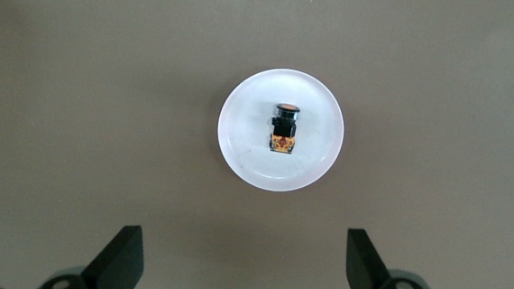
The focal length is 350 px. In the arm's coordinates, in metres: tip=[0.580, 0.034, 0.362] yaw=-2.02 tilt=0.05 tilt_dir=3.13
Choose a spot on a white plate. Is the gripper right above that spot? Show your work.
White plate: at (249, 108)
Where the gripper would land: (255, 110)
Offset right in the picture ≈ -0.009 m
Offset up in the picture ≈ 0.002 m
Picture right, in the arm's axes = (cos(yaw), sin(yaw)) = (cos(-2.02), sin(-2.02)) = (-0.434, -0.901)
Picture up, in the arm's axes = (-sin(yaw), cos(yaw)) = (0.901, -0.434)
Move = offset right × picture right + offset up × picture up = -0.009 × (-0.434, -0.901) + 0.002 × (0.901, -0.434) = (0.006, 0.007) m
New position = tip + move = (0.580, 0.034) + (0.006, 0.007) = (0.586, 0.041) m
Length of the move = √(0.006² + 0.007²) = 0.009 m
Lined up (within 0.02 m)? 0.009 < 0.02, so yes
